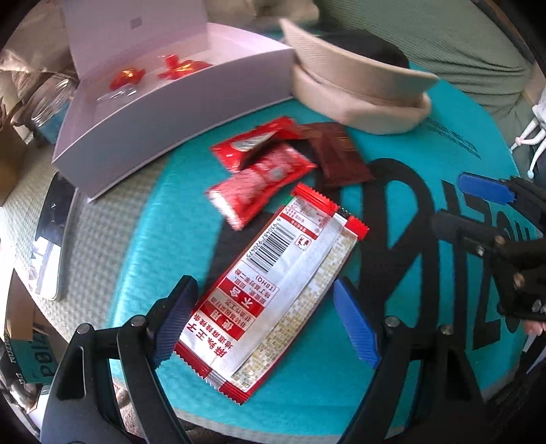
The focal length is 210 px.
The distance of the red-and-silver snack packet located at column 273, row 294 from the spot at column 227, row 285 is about 27 mm.
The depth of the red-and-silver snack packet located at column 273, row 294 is 113 mm.
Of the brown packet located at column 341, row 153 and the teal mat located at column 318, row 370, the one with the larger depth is the brown packet.
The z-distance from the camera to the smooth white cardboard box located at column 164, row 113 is 129 mm.
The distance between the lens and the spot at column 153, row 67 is 231 mm.
